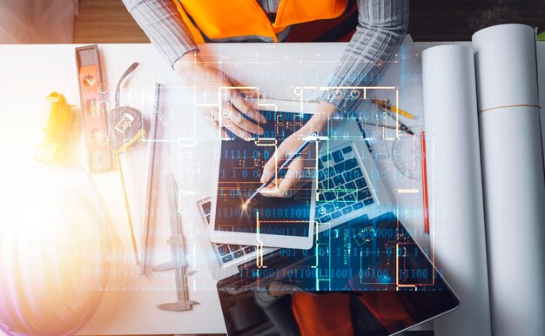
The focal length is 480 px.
The camera sees the pencil located at 425,183 at a depth of 796 millimeters.
In this image, the depth of the laptop is roughly 776 millimeters.
Looking through the camera, the laptop keyboard located at 330,198 is about 779 millimeters away.
Measured from the camera, the white tablet is 787 millimeters away.
